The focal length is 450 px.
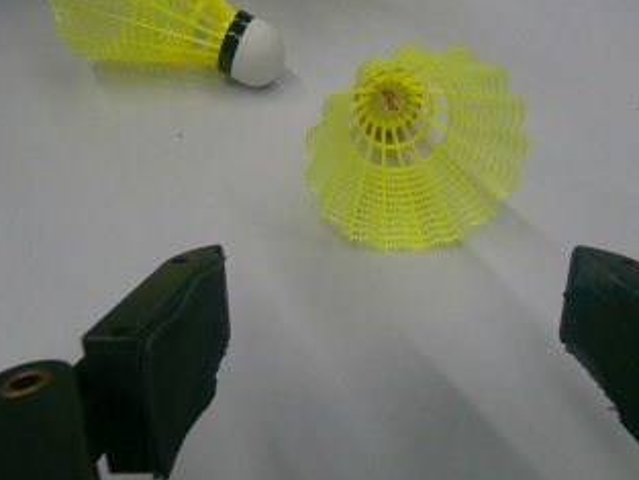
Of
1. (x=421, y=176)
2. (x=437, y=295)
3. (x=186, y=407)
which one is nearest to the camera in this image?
(x=186, y=407)

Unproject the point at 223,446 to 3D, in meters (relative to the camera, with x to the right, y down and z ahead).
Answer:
(-0.023, 0.050, 0.109)

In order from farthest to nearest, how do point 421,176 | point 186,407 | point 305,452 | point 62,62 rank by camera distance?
point 62,62
point 421,176
point 305,452
point 186,407

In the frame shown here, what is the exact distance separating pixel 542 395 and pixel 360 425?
5.2 centimetres

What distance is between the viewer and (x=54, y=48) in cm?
21.1

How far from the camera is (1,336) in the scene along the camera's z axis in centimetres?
12.5

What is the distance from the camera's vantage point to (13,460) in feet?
0.16

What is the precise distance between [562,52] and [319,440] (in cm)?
24.3

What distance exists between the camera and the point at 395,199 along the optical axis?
15.6 cm

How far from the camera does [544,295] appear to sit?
0.14 meters

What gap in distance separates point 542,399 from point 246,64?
162 mm

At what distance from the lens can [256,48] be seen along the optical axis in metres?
0.18

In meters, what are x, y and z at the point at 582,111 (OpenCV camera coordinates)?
(0.127, -0.062, 0.203)

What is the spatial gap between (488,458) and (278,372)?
0.191ft

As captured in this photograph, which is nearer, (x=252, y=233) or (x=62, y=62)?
(x=252, y=233)

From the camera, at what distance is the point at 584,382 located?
0.396 ft

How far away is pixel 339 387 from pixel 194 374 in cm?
5.2

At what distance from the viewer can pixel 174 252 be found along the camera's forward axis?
5.66 inches

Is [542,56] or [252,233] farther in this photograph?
[542,56]

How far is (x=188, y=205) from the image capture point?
15.6 centimetres

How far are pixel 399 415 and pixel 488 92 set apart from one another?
0.305ft

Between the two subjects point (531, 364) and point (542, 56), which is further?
point (542, 56)

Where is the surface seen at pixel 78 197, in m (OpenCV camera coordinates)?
(-0.081, -0.014, 0.156)
